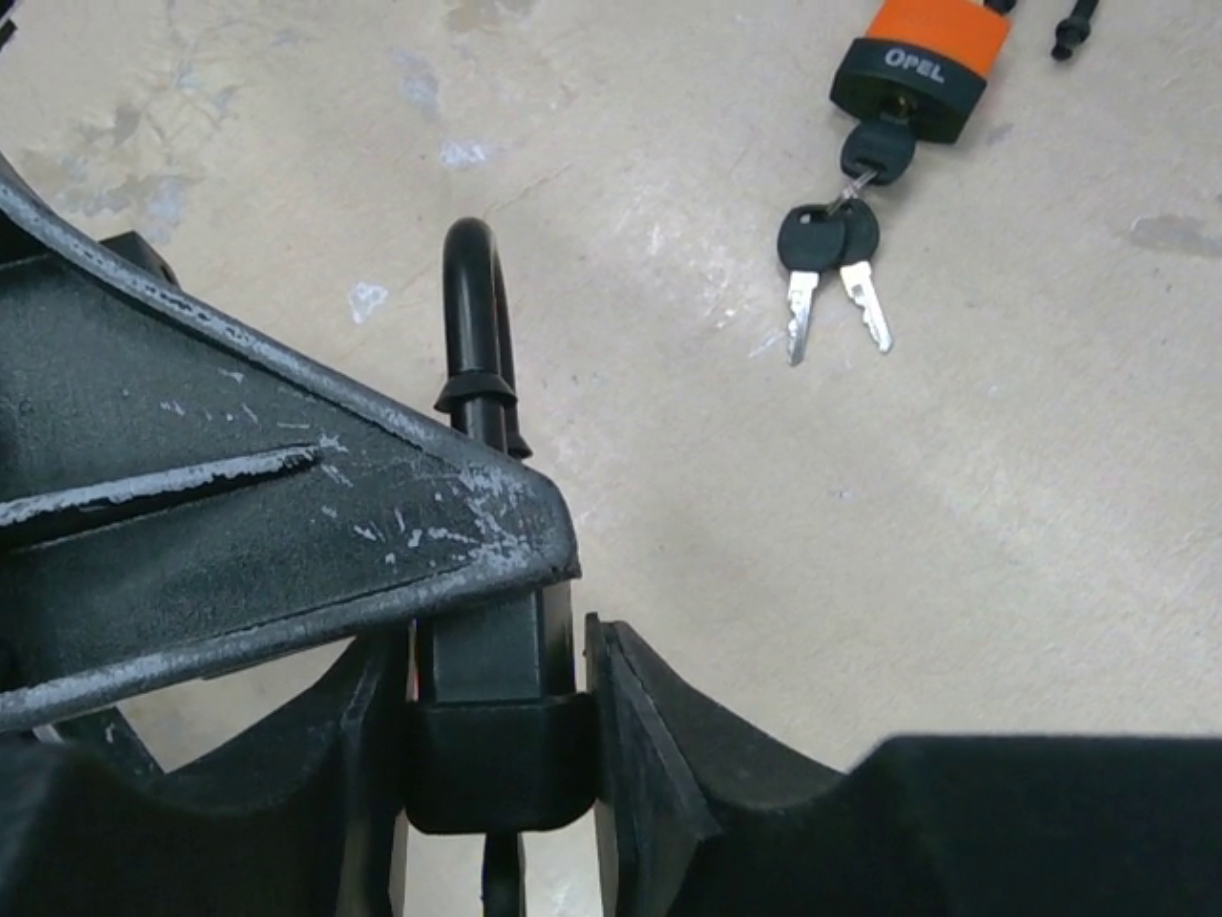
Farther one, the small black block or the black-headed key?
black-headed key
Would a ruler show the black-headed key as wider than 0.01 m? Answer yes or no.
yes
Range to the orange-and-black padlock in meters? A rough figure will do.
0.27
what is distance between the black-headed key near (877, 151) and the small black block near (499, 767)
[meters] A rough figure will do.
0.25
